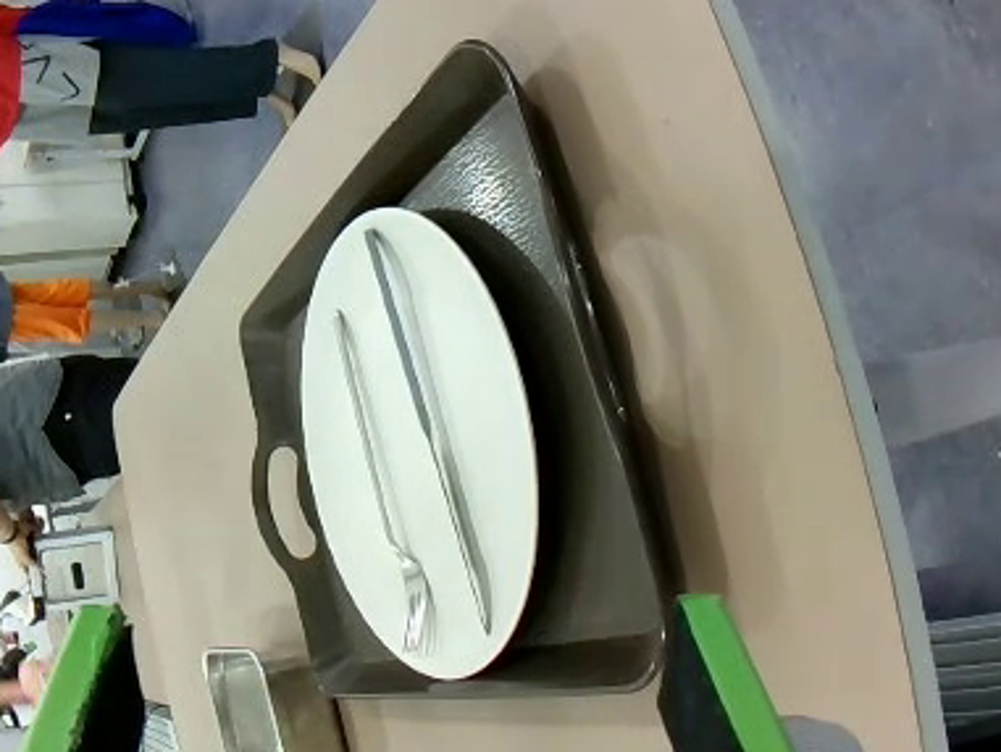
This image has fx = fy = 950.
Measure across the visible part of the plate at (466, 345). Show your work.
True span ≈ 25.3 cm
Opposite edges: (380, 212), (457, 676)
Span in the image = sqrt((457 - 380)^2 + (676 - 212)^2) = 470 px
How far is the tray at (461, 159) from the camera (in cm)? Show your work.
True span ≈ 29.4 cm
Opposite edges: (370, 155), (497, 695)
Span in the image = sqrt((497 - 370)^2 + (695 - 155)^2) = 555 px
Distance = focal length * true span / span in the image = 950 * 29.4 / 555 = 50.3 cm
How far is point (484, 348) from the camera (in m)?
0.443
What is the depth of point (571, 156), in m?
0.404
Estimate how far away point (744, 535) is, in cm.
34.0
